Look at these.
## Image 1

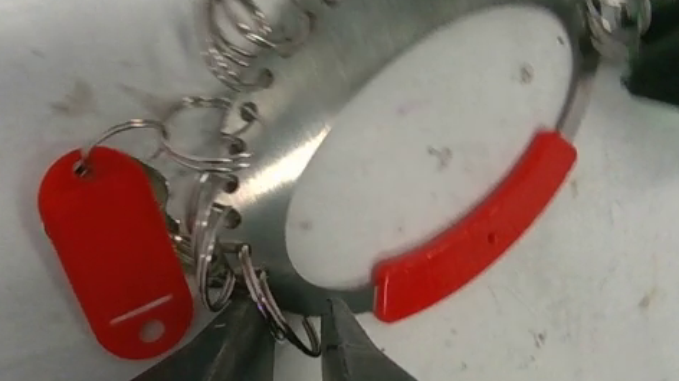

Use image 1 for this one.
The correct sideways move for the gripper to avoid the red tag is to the right.
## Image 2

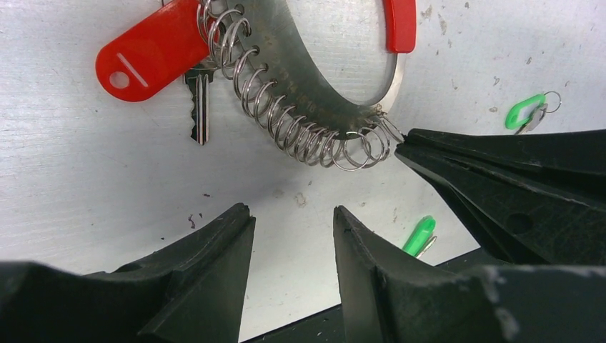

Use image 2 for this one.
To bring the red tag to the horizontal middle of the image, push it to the right.
